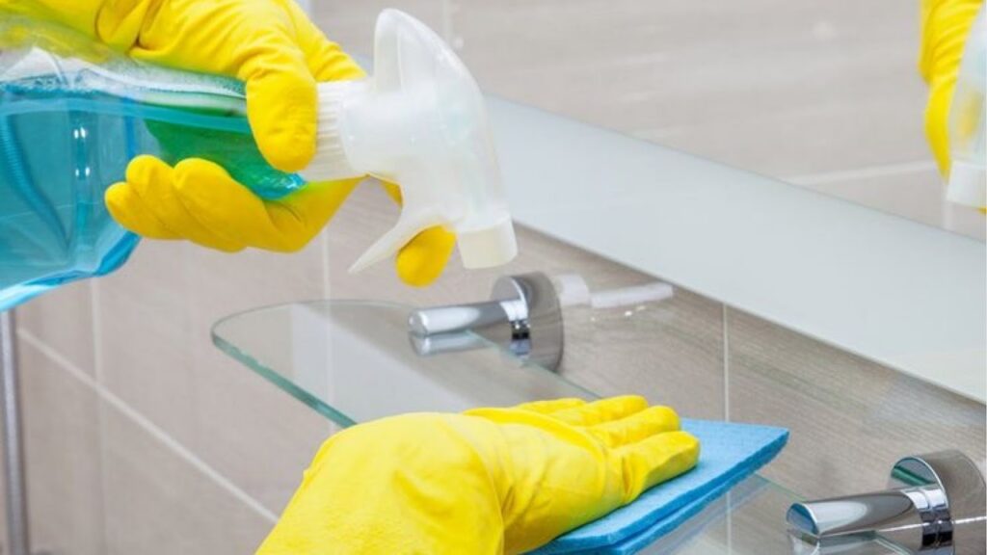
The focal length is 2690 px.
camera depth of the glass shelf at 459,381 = 116.9cm
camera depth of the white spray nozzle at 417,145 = 96.5cm
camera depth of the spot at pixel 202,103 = 102.0cm
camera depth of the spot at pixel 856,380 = 109.0cm
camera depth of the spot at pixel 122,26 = 102.7cm
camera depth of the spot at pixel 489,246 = 96.7cm
